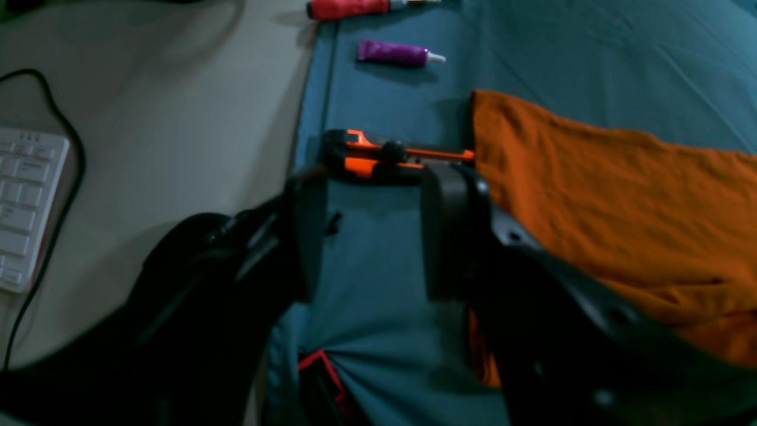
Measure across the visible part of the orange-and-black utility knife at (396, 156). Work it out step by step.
True size ≈ 3.7 cm
Edge pixels: (392, 183), (399, 140)
Size in pixels = √((399 − 392)² + (183 − 140)²) = 44 px
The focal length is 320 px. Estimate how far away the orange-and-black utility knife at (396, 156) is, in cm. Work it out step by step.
Depth = focal length × true size ÷ size in pixels = 320 × 3.7 ÷ 44 = 26.9 cm
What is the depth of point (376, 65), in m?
0.322
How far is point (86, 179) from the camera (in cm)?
26.0
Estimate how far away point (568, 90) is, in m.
0.337
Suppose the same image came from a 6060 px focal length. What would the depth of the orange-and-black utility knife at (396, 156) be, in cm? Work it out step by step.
Depth = focal length × true size ÷ size in pixels = 6060 × 3.7 ÷ 44 = 509.6 cm
